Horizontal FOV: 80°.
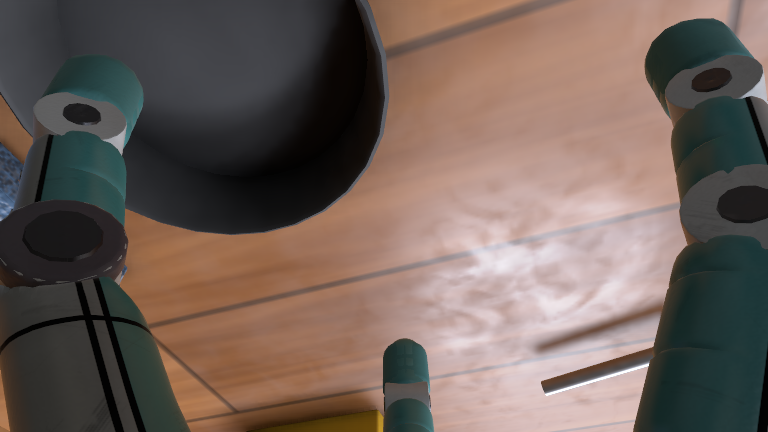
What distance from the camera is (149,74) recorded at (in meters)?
0.181

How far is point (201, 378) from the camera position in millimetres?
336

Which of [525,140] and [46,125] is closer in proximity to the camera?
[46,125]

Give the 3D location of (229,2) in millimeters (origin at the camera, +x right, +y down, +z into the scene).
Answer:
(-55, -76, 164)

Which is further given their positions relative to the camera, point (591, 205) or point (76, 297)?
point (591, 205)

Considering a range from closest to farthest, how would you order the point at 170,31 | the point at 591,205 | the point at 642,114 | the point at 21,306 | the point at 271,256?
the point at 21,306 < the point at 170,31 < the point at 642,114 < the point at 591,205 < the point at 271,256

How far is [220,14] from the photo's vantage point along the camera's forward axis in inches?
6.55

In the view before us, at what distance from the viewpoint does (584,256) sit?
0.837 feet

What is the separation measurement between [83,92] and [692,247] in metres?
0.100

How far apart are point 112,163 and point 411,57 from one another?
13.1cm

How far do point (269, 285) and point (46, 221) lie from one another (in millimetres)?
213

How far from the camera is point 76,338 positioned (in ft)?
0.173

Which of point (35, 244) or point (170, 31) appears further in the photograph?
point (170, 31)

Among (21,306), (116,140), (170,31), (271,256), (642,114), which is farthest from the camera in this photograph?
(271,256)

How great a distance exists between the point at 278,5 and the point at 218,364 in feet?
0.831

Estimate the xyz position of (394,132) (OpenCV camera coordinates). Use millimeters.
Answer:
(5, -37, 203)

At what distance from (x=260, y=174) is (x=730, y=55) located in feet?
0.584

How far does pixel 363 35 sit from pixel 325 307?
6.66 inches

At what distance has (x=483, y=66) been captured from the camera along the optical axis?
18.4 cm

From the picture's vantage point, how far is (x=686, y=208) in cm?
6.3

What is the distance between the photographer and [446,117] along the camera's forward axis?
19.8 centimetres

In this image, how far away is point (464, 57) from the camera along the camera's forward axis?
0.181 m

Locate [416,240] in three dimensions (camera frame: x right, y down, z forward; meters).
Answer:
(0.017, 0.013, 0.246)
